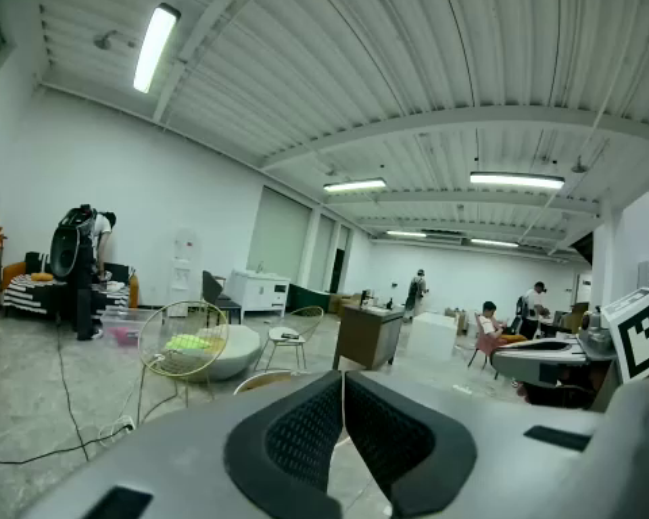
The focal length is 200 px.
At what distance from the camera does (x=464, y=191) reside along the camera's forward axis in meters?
2.967

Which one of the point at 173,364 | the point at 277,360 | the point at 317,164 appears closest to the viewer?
the point at 173,364

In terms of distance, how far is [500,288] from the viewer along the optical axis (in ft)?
13.445

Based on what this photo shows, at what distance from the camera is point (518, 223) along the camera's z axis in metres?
3.403

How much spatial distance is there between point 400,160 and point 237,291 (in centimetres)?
333.0

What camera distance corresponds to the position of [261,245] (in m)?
4.082

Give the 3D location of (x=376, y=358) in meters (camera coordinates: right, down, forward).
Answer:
(0.514, 0.989, 1.849)

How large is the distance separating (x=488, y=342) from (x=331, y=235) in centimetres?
419.1

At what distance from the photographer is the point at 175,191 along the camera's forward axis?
8.611ft

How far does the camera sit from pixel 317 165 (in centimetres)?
344.5

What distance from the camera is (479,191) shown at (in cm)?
281.0

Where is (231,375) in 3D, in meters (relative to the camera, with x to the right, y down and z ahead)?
(-0.754, 0.913, 1.419)

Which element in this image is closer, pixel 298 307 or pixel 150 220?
pixel 150 220

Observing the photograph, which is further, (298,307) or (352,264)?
(352,264)

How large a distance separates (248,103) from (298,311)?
3578 mm

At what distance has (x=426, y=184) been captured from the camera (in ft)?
10.507

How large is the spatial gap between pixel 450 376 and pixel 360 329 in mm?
1532

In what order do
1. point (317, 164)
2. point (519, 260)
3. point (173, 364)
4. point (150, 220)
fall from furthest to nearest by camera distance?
point (519, 260) > point (317, 164) > point (150, 220) > point (173, 364)

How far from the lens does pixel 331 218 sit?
5.313 meters

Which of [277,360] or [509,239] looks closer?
[277,360]

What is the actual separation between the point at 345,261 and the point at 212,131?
399.4 centimetres

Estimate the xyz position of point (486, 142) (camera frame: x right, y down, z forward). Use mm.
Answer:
(1811, -1383, 1789)

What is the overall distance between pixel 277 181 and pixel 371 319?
3424 millimetres
